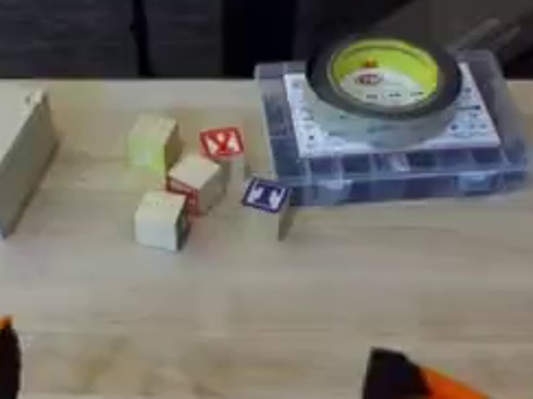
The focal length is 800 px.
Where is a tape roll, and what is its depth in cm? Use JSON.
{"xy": [384, 77], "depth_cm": 62.6}
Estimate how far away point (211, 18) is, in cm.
227.0
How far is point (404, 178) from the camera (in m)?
0.577
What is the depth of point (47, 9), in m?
2.318
